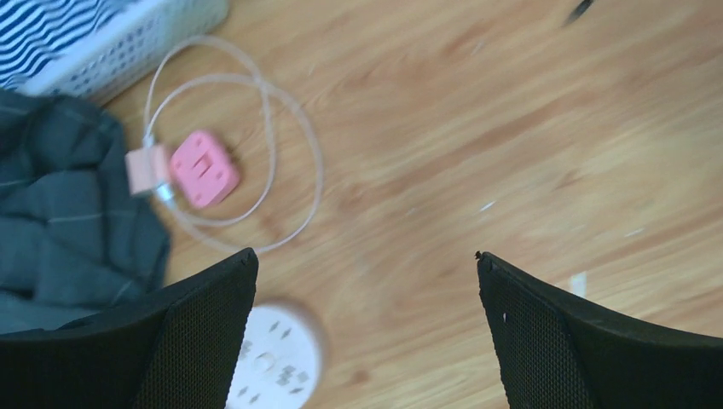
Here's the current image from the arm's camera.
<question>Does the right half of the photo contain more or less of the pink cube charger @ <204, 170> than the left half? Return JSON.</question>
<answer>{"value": "less"}</answer>
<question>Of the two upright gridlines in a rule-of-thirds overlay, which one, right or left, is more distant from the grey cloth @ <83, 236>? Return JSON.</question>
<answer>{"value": "right"}</answer>
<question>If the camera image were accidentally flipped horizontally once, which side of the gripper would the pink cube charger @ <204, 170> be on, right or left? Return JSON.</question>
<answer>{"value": "right"}</answer>
